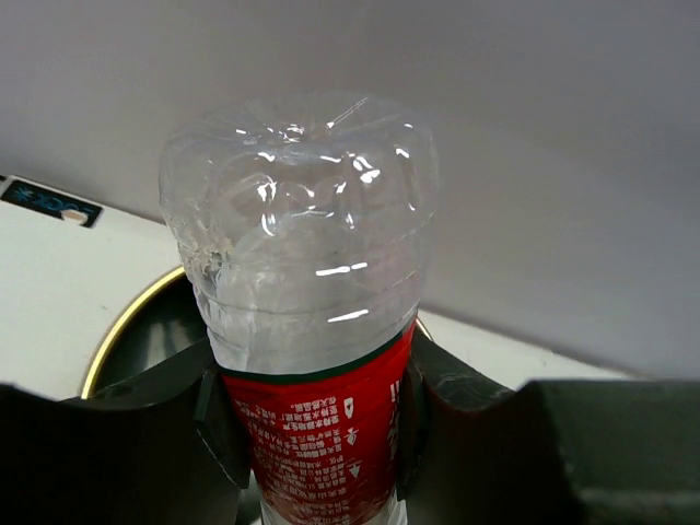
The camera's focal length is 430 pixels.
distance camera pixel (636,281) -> 502 mm
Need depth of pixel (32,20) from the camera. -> 347 mm
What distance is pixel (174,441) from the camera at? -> 64 mm
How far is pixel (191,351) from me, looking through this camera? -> 100 mm
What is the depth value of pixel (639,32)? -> 279 mm
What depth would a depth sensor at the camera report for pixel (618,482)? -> 29 mm
